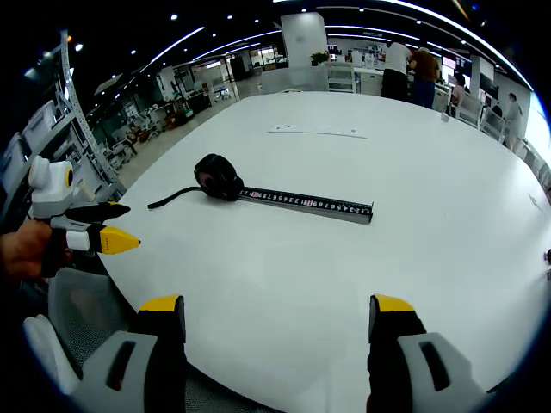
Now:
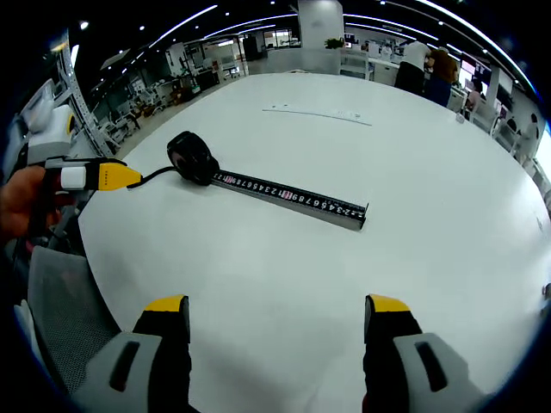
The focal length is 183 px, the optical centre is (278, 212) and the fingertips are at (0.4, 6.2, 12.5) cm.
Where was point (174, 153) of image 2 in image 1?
[201, 174]
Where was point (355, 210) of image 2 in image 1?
[363, 208]
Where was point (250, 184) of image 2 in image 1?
[275, 197]
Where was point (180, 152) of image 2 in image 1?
[209, 172]
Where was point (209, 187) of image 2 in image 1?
[236, 202]
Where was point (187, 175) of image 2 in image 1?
[213, 193]
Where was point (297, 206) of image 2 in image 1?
[317, 210]
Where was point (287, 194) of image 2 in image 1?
[308, 202]
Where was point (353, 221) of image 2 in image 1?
[363, 217]
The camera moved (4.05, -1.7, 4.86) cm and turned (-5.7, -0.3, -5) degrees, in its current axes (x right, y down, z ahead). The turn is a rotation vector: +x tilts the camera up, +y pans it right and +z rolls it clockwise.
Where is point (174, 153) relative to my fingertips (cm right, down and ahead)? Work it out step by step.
Match in image 1: (201, 174)
Lens distortion: too large to triangulate
Depth by eye: about 25.2 cm
Right of the camera: about -17.0 cm
Down from the camera: about -9.6 cm
Offset = (right, down, depth) - fingertips = (-17.0, -9.6, 25.2) - (0.4, 6.2, 12.5) = (-17.4, -15.8, 12.7) cm
Would the fingertips close on that exact spot? no
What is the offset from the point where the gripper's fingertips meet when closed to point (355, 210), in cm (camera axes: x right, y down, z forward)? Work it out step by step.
Match in image 1: (363, 208)
Lens distortion: too large to triangulate
Depth by eye: about 20.6 cm
Right of the camera: about 9.2 cm
Down from the camera: about -0.3 cm
Offset = (right, down, depth) - fingertips = (9.2, -0.3, 20.6) - (0.4, 6.2, 12.5) = (8.8, -6.5, 8.1) cm
Would the fingertips close on that exact spot? no
